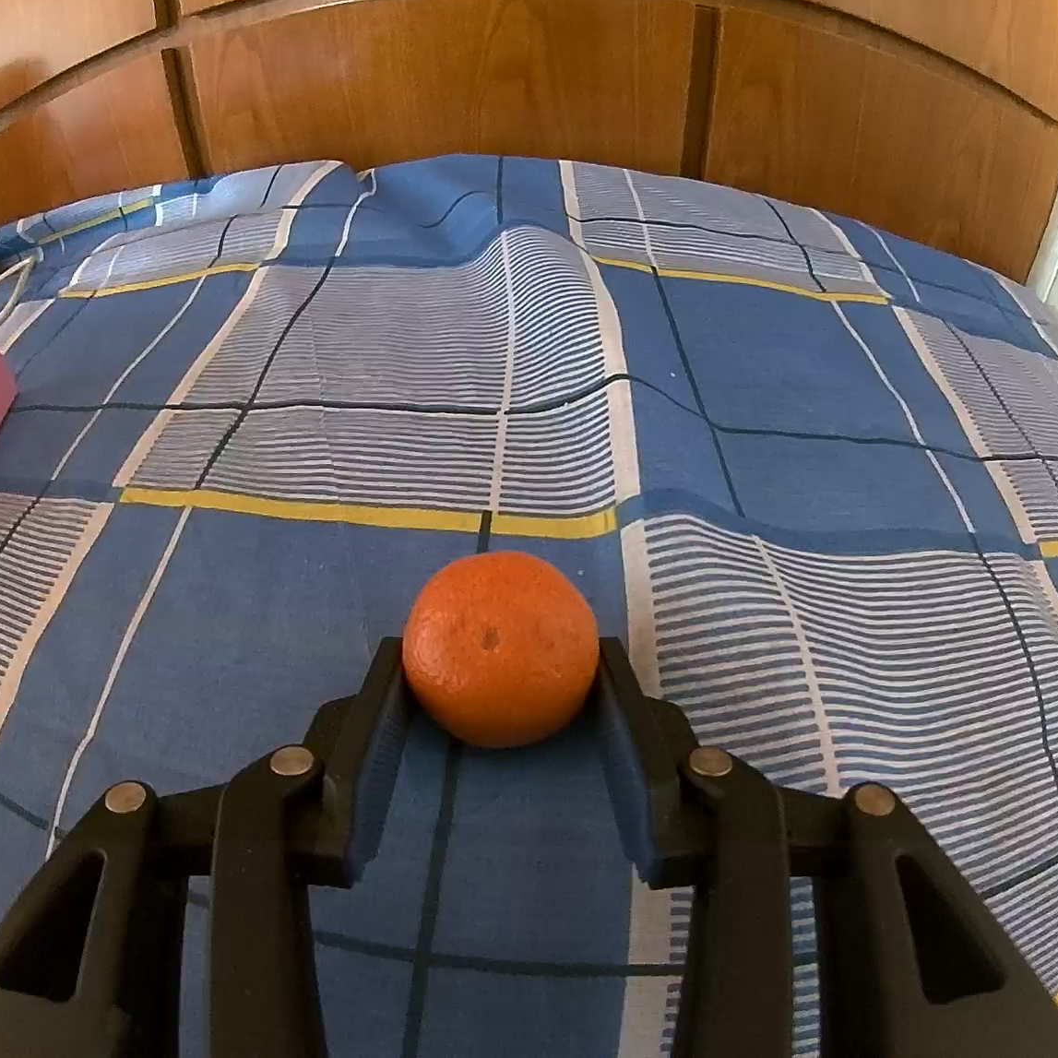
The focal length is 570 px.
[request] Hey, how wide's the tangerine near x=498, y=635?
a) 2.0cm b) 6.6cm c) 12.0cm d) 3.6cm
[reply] d) 3.6cm
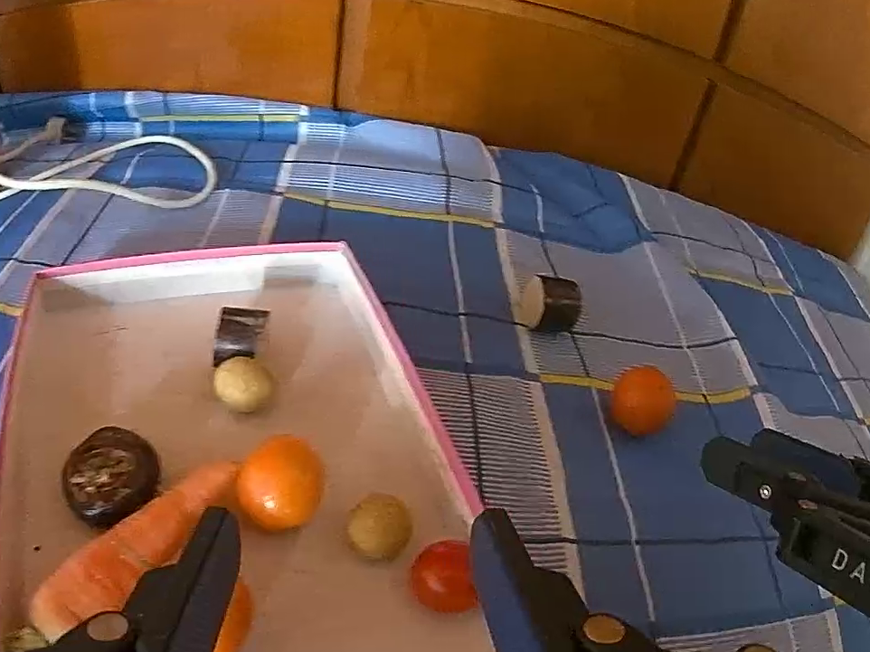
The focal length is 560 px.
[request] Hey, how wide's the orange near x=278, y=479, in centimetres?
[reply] 3.3cm
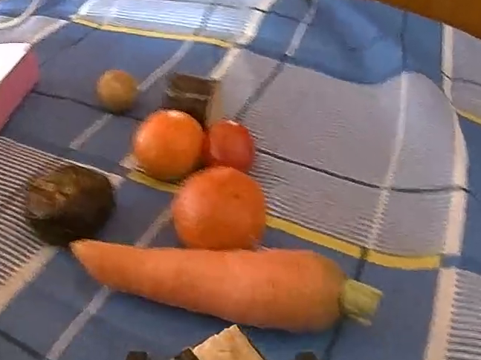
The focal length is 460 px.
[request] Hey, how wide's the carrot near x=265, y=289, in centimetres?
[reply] 2.5cm
